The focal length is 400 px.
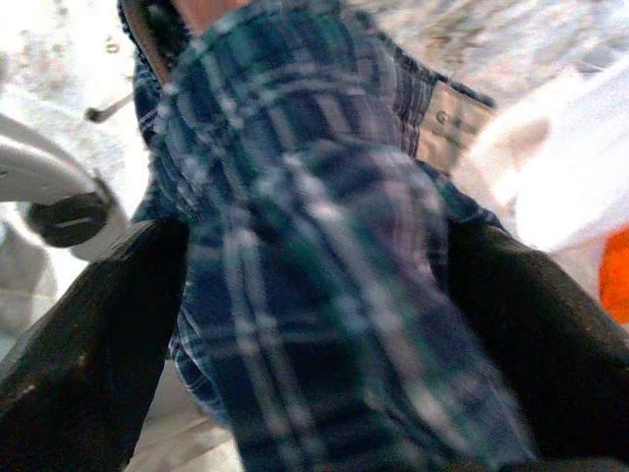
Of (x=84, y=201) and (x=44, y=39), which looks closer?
(x=84, y=201)

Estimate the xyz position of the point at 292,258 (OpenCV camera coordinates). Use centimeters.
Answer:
(-0.4, 0.4, 6.6)

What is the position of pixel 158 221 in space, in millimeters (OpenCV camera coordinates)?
(-35, -2, 87)

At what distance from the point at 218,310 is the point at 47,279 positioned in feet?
3.136

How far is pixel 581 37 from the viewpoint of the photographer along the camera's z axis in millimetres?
1004

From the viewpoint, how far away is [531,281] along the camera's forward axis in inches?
2.61

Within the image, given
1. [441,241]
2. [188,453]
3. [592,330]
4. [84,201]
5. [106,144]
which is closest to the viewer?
[592,330]

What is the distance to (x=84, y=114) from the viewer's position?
3.087 feet

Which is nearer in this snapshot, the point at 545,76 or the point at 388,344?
the point at 388,344

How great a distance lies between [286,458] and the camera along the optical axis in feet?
0.210

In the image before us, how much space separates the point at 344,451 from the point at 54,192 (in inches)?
17.84

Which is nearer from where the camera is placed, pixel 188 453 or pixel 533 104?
pixel 188 453

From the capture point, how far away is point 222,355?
7.0cm

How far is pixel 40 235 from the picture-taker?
43.6cm

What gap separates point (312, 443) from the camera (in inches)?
2.49

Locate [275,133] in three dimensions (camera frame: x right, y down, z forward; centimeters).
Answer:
(-0.7, -1.8, 7.2)

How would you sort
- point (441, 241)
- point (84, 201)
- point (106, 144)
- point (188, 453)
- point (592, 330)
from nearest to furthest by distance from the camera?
point (592, 330) → point (441, 241) → point (84, 201) → point (188, 453) → point (106, 144)

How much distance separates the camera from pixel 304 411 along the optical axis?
0.211 ft

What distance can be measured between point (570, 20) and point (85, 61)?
1.246 metres

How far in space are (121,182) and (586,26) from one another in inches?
47.84

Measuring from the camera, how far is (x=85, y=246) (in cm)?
47.2

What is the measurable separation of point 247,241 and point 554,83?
44.51 inches
